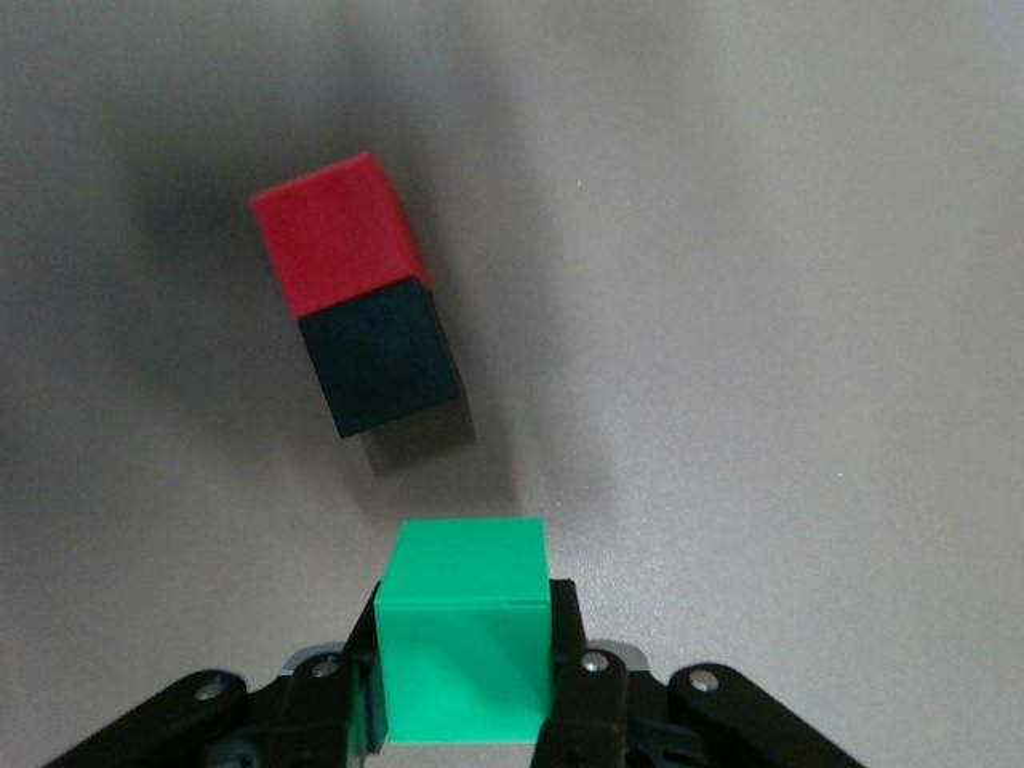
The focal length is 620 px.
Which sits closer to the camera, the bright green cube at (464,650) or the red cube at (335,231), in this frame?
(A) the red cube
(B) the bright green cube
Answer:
B
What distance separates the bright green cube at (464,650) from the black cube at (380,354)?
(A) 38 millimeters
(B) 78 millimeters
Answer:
B
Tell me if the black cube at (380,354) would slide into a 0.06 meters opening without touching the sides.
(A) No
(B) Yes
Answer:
B
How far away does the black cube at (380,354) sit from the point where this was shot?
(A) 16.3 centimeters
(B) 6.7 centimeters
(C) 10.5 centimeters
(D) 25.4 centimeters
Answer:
A
